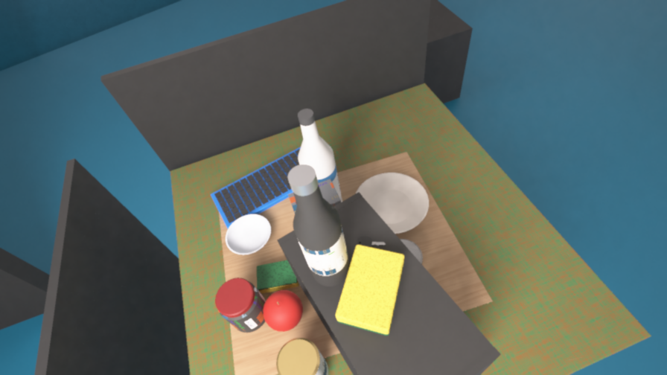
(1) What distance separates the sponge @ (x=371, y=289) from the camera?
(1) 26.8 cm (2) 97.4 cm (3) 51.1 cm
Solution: (3) 51.1 cm
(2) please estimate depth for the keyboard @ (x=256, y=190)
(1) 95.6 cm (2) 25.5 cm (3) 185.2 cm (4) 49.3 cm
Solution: (1) 95.6 cm
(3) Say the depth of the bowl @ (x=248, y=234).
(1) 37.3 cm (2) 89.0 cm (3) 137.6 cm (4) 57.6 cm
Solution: (2) 89.0 cm
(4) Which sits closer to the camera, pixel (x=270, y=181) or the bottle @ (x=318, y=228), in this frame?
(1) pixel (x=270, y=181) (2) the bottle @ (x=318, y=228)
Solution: (2) the bottle @ (x=318, y=228)
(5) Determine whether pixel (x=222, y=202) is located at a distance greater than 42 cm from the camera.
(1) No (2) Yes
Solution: (2) Yes
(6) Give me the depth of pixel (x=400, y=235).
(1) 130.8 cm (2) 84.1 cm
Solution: (2) 84.1 cm
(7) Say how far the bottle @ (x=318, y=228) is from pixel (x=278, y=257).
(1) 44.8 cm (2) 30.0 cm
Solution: (1) 44.8 cm
